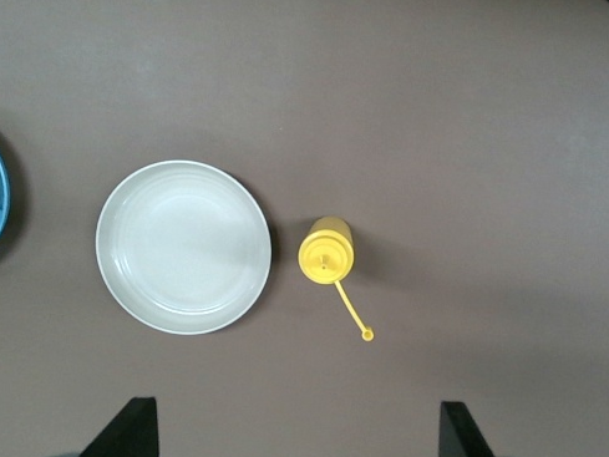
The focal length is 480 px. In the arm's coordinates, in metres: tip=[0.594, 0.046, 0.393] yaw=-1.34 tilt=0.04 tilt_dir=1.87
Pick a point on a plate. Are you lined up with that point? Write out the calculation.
Plate: pixel (183, 237)
Where the gripper would land: (329, 272)
Error right in the picture ≈ -0.174 m
Error up in the picture ≈ 0.013 m
Picture right, in the arm's axes = (cos(yaw), sin(yaw)) = (cos(-1.34), sin(-1.34)) = (0.229, -0.973)
Picture up, in the arm's axes = (-sin(yaw), cos(yaw)) = (0.973, 0.229)
Move = error right · picture right + error up · picture up = -0.174 · (0.229, -0.973) + 0.013 · (0.973, 0.229) = (-0.027, 0.172) m
Target = tip + move = (0.594, 0.046) + (-0.027, 0.172) = (0.567, 0.218) m
Length of the move = √((-0.027)² + 0.172²) = 0.174 m
Lined up (within 0.02 m)? 0.174 ≥ 0.02, so no
